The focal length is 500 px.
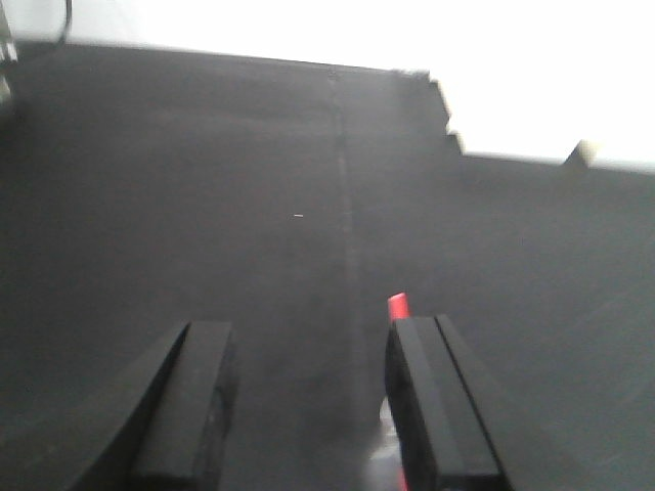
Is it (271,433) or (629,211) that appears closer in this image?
(271,433)

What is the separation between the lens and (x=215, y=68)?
698mm

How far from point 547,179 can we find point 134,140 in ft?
1.556

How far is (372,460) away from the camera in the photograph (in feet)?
1.096

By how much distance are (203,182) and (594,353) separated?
15.34 inches

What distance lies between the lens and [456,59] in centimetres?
64.9

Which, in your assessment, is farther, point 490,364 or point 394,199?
point 394,199

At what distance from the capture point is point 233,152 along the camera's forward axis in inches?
22.15

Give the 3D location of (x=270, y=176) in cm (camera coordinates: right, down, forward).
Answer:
(-4.8, -5.0, 53.9)

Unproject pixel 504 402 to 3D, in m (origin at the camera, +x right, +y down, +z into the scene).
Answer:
(0.032, 0.030, 0.085)

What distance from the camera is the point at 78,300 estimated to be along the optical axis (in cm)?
39.4

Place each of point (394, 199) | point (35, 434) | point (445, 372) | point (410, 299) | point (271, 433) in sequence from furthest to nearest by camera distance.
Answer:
1. point (394, 199)
2. point (410, 299)
3. point (271, 433)
4. point (445, 372)
5. point (35, 434)

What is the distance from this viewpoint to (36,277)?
405 millimetres

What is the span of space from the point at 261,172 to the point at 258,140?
0.194ft

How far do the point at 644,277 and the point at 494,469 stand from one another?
51.8 centimetres

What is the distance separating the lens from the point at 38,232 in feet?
1.444

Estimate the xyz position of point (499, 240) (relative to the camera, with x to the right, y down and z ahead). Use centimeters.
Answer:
(18.6, 1.8, 50.9)

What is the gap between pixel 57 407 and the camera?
331 millimetres

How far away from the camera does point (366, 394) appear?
369 mm

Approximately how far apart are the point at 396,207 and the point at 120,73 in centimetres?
40.3

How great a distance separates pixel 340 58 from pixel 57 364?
0.565 metres

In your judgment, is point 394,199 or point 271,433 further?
point 394,199

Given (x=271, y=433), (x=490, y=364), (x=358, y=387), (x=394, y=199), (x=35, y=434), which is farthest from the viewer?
(x=394, y=199)
